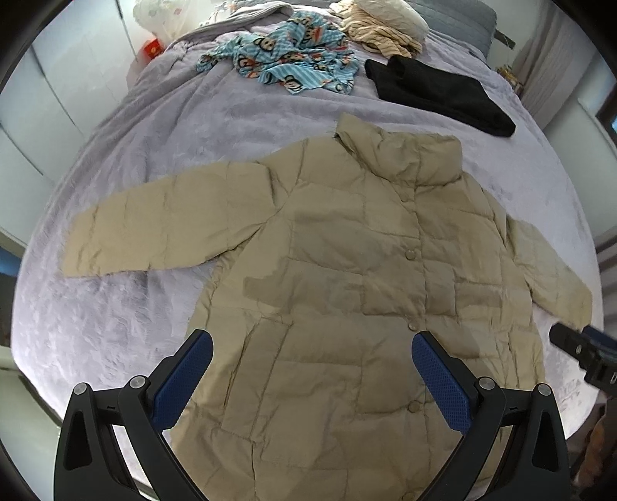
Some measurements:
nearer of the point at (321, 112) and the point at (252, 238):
the point at (252, 238)
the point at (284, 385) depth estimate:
228 mm
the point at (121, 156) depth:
360 mm
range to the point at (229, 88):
457 mm
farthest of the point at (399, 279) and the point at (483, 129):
the point at (483, 129)
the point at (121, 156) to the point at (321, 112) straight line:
441 mm
